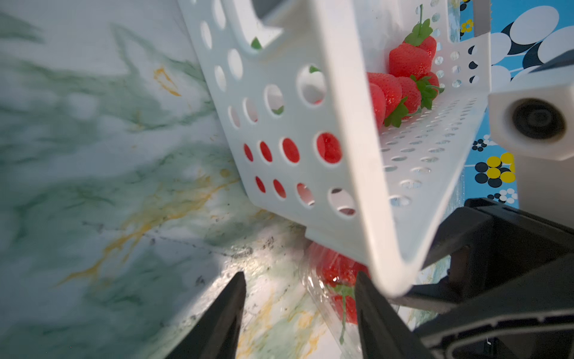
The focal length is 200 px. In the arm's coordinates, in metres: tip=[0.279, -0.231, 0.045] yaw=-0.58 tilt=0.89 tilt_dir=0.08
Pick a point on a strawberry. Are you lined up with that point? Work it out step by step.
Strawberry: pixel (383, 80)
Where the gripper would land if it went straight down: (257, 262)
Offset right in the image: about 0.099 m
Offset up in the image: about 0.120 m
Image right, in the arm's axes = (cos(yaw), sin(yaw)) = (cos(-0.58), sin(-0.58)) = (0.836, -0.548)
Image up, in the arm's axes = (-sin(yaw), cos(yaw)) = (0.548, 0.836)
Move = offset right * image right + offset up * image up = 0.099 * (0.836, -0.548) + 0.120 * (0.548, 0.836) = (0.149, 0.046) m
Target = tip + move = (0.279, -0.231) + (0.149, 0.046) = (0.428, -0.185) m
Distance to move = sqrt(0.149^2 + 0.046^2) = 0.156 m
Lined up (within 0.02 m)? 0.156 >= 0.02, so no
